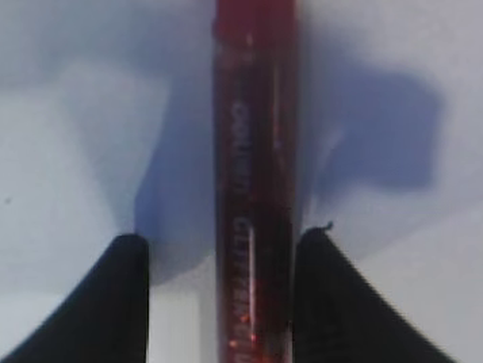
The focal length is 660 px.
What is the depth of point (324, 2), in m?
0.109
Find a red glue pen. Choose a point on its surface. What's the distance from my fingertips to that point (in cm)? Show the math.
Where the fingertips would meet: pixel (221, 280), depth ~ 12.0 cm
Red glue pen: pixel (253, 73), depth ~ 10.2 cm
Forward = object depth - fingertip depth = 10.2 - 12.0 = -1.8 cm
Right of the fingertips ~ 0.5 cm
Down from the fingertips ~ -3.7 cm
Total distance = sqrt(forward**2 + right**2 + down**2) = sqrt((-1.8)**2 + 0.5**2 + (-3.7)**2) = 4.1 cm
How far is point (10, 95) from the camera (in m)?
0.114
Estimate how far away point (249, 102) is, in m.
0.103
